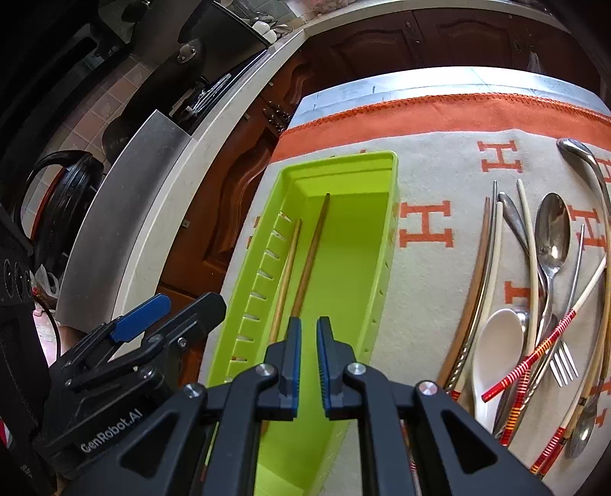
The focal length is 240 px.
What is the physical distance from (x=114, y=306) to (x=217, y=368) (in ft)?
0.680

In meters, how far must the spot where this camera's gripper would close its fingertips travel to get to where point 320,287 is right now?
0.073

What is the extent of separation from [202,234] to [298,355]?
0.296 metres

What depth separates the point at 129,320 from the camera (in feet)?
0.440

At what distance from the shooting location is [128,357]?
0.071 metres

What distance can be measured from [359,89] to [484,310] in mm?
377

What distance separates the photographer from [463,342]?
12.5 centimetres

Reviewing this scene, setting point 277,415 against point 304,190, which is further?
point 304,190

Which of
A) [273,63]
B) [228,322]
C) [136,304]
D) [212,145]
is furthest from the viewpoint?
[273,63]

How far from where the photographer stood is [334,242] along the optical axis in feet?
0.690

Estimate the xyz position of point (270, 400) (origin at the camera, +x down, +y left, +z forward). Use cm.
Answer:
(4.6, 1.2, 6.9)

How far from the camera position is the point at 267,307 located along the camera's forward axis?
0.214 metres

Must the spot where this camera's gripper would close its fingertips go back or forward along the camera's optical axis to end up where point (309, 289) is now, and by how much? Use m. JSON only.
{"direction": "forward", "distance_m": 0.076}

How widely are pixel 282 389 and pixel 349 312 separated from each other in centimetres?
11.3

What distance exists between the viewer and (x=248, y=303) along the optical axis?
0.197 m

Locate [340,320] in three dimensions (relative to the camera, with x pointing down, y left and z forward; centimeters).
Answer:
(4.6, -2.7, 18.0)

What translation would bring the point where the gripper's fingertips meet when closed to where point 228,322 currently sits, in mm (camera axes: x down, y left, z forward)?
(13, 66, 53)

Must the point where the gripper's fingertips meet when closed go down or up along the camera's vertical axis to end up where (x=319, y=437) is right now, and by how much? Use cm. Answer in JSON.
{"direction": "down", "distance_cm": 10.1}

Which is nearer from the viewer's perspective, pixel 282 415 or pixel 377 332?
pixel 282 415

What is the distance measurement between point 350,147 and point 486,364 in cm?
25.9

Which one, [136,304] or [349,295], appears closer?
[349,295]

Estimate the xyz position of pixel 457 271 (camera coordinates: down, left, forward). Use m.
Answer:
(0.007, -0.112, 0.147)

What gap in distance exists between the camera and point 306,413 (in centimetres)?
16.1

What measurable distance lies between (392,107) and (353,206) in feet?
0.562

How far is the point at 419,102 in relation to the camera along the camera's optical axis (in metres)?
0.225

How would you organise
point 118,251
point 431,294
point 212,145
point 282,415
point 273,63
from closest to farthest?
point 282,415 < point 431,294 < point 118,251 < point 212,145 < point 273,63

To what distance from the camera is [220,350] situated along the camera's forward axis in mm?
175
